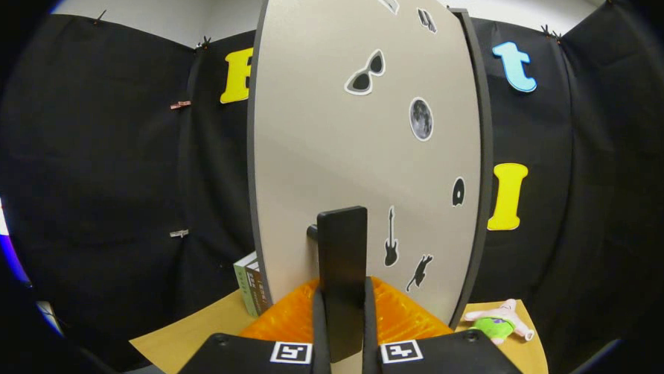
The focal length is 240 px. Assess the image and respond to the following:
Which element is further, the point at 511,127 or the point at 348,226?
the point at 511,127

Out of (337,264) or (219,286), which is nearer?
(337,264)

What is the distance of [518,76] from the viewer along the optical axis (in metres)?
0.625

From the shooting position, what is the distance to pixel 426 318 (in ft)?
0.274

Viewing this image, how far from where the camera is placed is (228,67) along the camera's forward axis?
86.4 centimetres

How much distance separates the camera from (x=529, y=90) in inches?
24.49

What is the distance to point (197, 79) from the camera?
908 millimetres

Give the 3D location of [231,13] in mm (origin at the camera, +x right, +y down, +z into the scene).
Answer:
(-557, -1029, 875)

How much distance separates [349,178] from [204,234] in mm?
1015

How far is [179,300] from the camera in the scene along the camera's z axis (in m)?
0.815

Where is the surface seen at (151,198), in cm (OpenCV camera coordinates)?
(-70.3, 6.0, 75.9)

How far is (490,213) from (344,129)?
0.847m

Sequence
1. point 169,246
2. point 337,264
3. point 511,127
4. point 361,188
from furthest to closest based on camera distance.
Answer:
1. point 169,246
2. point 511,127
3. point 361,188
4. point 337,264

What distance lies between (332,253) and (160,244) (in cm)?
99.1

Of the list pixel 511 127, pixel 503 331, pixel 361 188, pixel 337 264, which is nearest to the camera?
pixel 337 264

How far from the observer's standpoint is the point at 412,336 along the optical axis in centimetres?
7.3

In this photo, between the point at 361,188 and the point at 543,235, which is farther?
the point at 543,235

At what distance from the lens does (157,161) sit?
78.5 centimetres

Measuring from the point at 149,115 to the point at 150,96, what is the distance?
93mm

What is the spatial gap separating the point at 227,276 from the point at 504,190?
3.953ft

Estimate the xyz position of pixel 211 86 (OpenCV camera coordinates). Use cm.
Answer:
(-54.3, -49.9, 89.6)

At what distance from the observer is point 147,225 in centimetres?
73.1

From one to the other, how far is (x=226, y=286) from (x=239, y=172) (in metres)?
0.604
